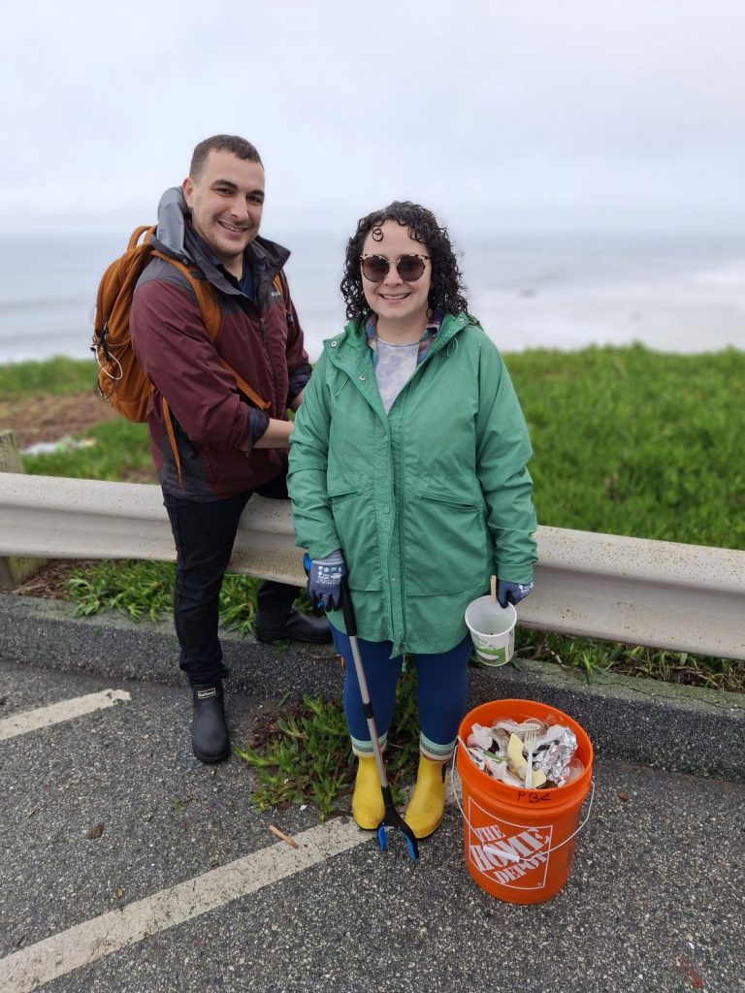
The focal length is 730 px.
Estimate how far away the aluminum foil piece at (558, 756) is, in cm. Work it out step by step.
Edge pixels: (560, 725), (549, 787)
True size ≈ 19.7 cm
Size in the image = √((560 − 549)² + (787 − 725)²) = 63 px
Distance = focal length × true size ÷ size in the image = 730 × 19.7 ÷ 63 = 228.3 cm
